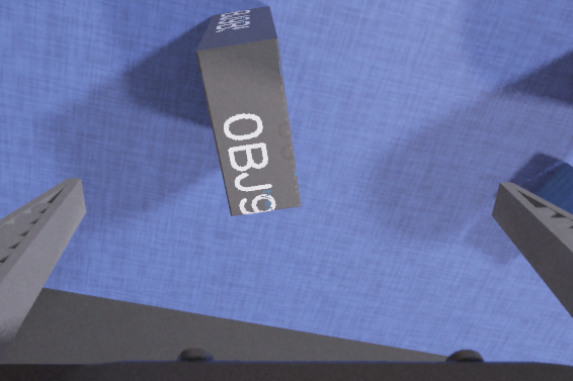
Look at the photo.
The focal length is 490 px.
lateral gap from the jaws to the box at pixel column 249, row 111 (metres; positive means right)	-0.012
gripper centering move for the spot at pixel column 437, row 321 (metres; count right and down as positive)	0.116, 0.183
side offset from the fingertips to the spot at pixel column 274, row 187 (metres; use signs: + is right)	-0.002
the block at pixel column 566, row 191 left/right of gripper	right
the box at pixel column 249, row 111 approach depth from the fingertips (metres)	0.059
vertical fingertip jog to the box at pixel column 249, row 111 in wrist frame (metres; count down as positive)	-0.003
